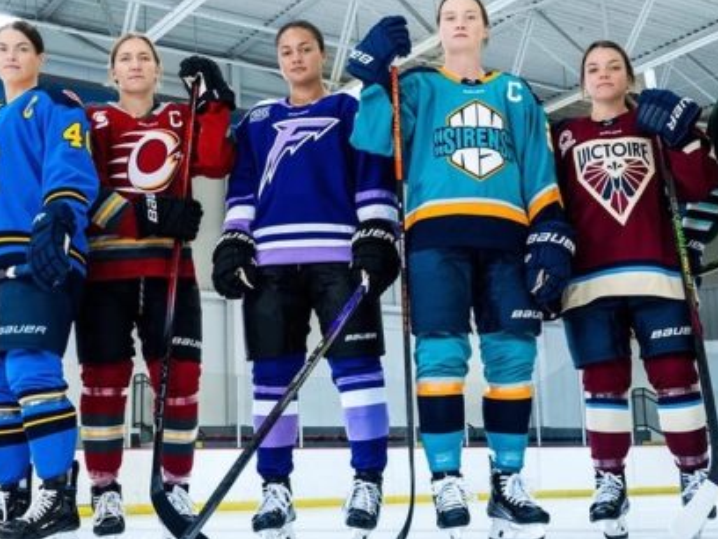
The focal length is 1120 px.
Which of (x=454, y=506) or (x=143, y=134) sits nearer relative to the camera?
(x=454, y=506)

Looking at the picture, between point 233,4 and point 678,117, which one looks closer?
point 678,117

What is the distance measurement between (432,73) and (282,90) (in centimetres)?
1049

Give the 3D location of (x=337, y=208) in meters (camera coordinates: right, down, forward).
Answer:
(-0.05, -0.14, 2.65)

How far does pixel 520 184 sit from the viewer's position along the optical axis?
2637mm

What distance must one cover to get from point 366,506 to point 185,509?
0.45 meters

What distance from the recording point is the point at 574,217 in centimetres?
273

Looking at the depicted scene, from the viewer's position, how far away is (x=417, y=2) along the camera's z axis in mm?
10504

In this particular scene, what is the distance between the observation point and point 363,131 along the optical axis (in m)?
2.55

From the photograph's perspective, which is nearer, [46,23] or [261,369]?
[261,369]

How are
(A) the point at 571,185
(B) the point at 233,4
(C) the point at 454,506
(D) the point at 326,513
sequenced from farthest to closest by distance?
(B) the point at 233,4
(D) the point at 326,513
(A) the point at 571,185
(C) the point at 454,506

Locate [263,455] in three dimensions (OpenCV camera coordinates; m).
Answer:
(-0.22, 0.43, 2.58)

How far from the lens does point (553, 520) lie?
376 centimetres

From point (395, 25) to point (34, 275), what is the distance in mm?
961

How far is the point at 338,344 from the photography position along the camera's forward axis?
2525mm

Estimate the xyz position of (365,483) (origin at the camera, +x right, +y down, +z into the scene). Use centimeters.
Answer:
(1, 48, 252)

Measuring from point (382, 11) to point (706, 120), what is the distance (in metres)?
8.26

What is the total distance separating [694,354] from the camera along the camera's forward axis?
261 cm

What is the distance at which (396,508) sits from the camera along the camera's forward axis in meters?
5.79

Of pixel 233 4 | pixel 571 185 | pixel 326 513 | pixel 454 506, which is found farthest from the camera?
pixel 233 4

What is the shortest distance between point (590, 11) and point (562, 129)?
27.8ft

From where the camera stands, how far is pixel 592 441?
2.67 metres

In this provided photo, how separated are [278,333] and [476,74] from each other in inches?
31.4
